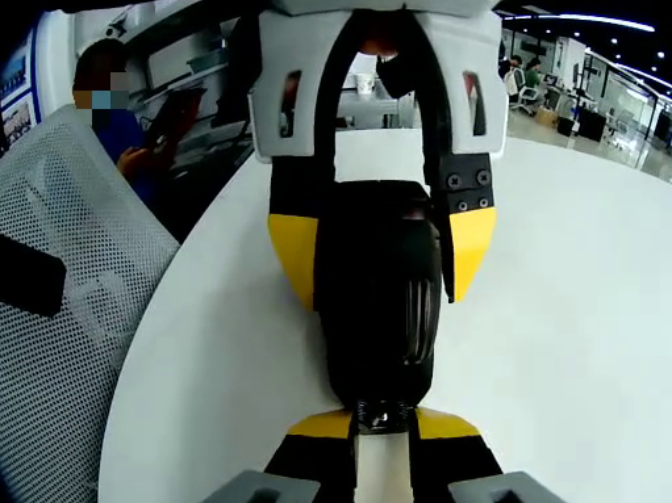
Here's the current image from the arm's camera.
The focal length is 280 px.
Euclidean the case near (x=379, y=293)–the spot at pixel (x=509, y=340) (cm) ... 10.4
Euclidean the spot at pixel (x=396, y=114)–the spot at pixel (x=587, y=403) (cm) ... 93.7
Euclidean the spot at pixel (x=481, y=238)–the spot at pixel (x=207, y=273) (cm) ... 19.8
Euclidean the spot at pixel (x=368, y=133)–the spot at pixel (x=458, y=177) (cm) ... 36.2
